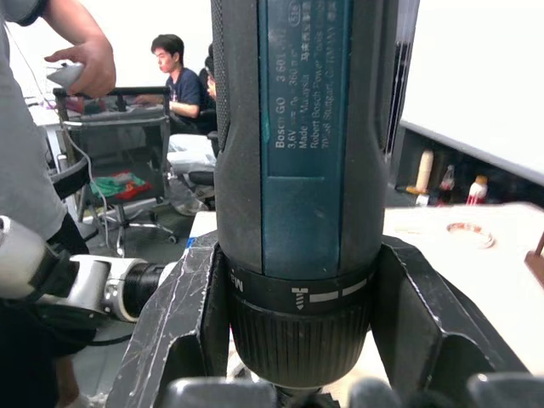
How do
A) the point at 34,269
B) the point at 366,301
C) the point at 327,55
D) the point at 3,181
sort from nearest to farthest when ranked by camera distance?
the point at 327,55 < the point at 366,301 < the point at 34,269 < the point at 3,181

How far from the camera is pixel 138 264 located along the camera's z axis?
14.20 inches

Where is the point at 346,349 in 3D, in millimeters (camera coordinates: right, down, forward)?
(17, 34, 79)

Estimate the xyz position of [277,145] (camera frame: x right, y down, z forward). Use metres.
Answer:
(0.001, -0.011, 0.061)

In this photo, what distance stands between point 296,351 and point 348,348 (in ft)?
0.045

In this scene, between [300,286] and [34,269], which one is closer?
[300,286]

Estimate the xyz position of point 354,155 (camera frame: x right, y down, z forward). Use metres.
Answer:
(0.015, -0.009, 0.062)

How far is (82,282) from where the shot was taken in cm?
33.2

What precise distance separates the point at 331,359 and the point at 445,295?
3.1 cm

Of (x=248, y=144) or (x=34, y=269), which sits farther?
(x=34, y=269)

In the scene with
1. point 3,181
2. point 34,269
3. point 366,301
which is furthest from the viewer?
point 3,181

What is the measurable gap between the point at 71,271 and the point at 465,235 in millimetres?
659

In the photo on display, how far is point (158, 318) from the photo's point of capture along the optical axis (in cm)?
6.1

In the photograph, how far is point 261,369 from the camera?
8.2cm

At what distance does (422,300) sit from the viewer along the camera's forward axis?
0.201 feet

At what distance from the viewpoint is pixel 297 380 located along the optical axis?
79mm

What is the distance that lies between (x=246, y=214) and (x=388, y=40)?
0.043m

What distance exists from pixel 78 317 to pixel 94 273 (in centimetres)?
4.6

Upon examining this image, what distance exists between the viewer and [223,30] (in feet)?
0.202

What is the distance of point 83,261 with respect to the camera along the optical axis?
34.5cm

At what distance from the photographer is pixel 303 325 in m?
0.071

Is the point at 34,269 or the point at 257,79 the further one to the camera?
the point at 34,269
